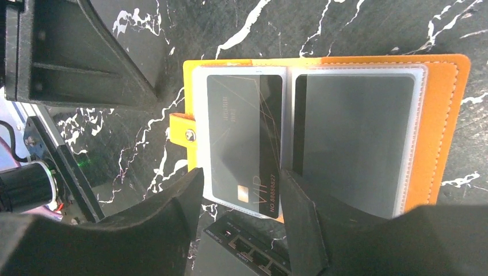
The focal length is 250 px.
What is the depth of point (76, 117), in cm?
29.8
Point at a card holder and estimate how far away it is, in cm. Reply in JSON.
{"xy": [368, 108], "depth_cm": 11.2}
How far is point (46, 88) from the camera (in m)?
0.150
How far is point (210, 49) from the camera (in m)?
0.169
